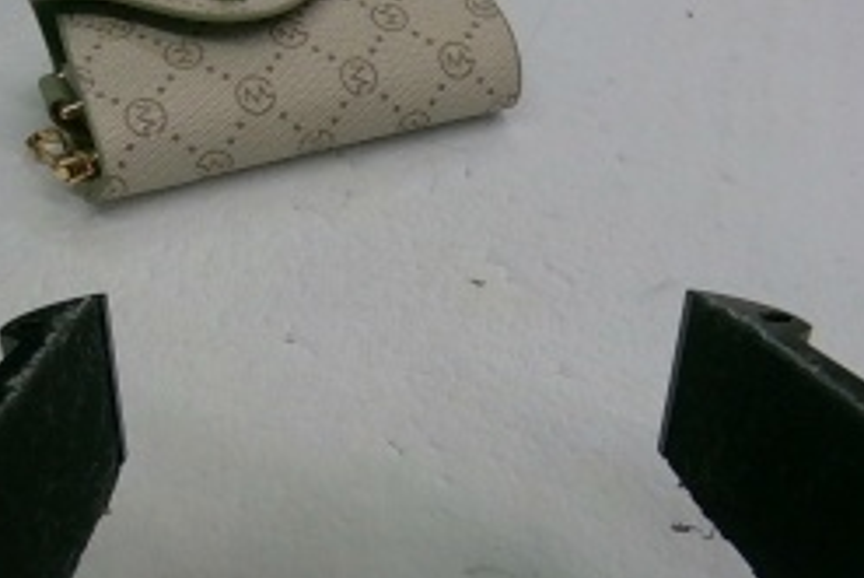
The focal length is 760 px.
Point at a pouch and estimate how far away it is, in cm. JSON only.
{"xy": [292, 75], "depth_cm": 16.7}
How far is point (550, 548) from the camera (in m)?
0.123
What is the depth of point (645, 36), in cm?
21.3
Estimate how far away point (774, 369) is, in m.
0.082
